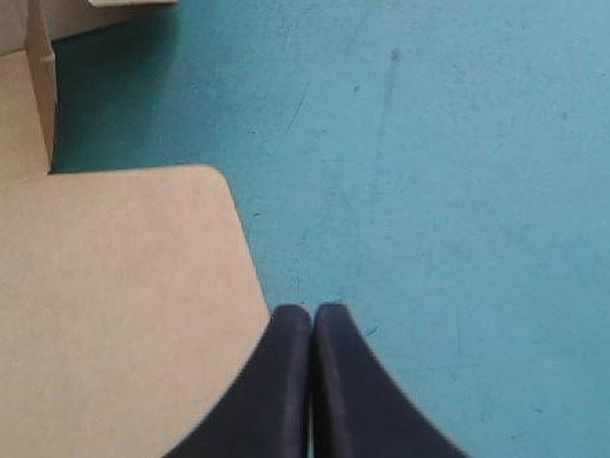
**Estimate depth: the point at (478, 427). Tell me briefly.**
The camera is 33.8 cm from the point at (478, 427).

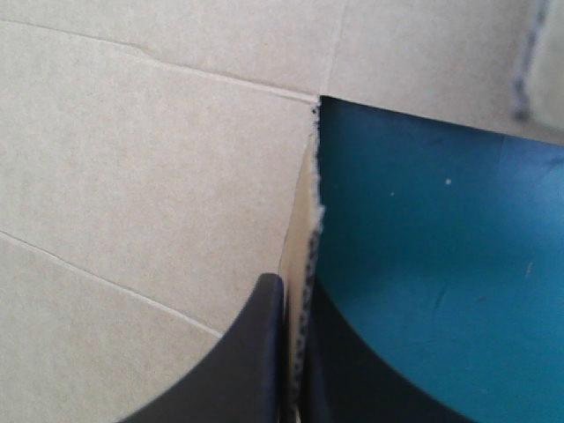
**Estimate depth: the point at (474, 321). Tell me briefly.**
The camera is 15.3 cm from the point at (474, 321).

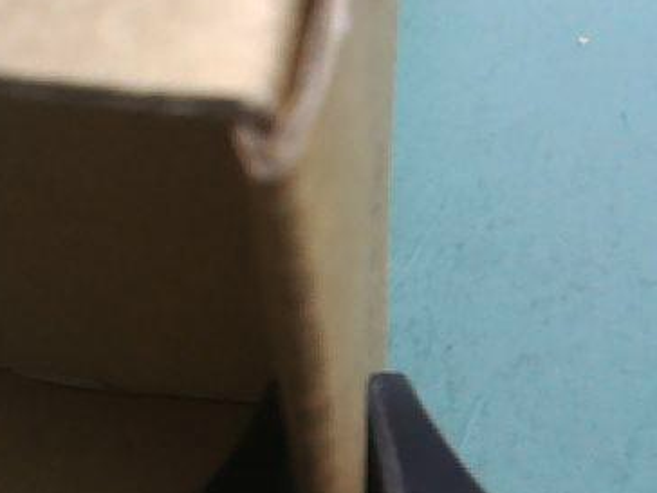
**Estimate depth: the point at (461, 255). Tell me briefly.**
The camera is 29.0 cm from the point at (461, 255).

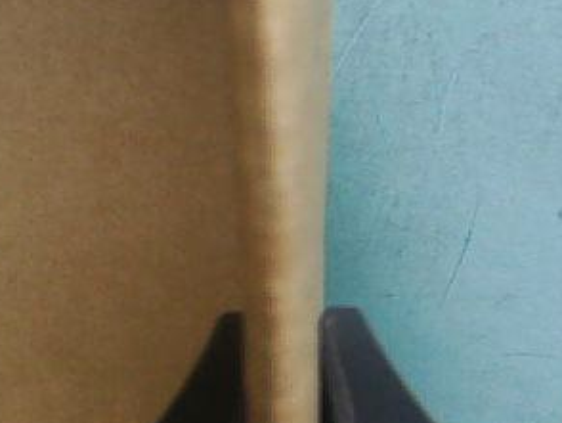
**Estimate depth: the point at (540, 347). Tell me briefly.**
The camera is 36.3 cm from the point at (540, 347).

